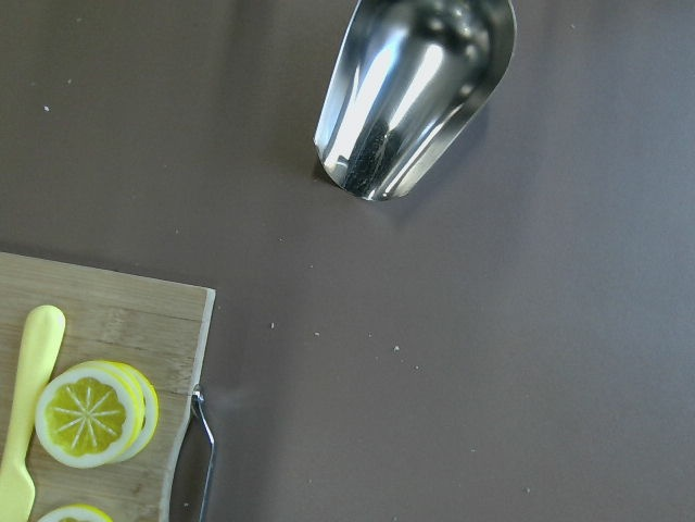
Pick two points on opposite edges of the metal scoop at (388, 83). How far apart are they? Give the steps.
Real span: about 8.9 cm
Endpoints: (335, 66), (475, 112)
Span in the image = sqrt((475 - 335)^2 + (112 - 66)^2) = 147 px
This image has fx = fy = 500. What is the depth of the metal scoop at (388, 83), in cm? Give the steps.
Distance from the camera = focal length * real span / span in the image = 500 * 8.9 / 147 = 30.3 cm
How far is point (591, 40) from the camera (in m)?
0.339
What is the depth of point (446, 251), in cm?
32.9
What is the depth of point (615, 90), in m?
0.337
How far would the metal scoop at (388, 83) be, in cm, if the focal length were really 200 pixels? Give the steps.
Distance from the camera = focal length * real span / span in the image = 200 * 8.9 / 147 = 12.1 cm
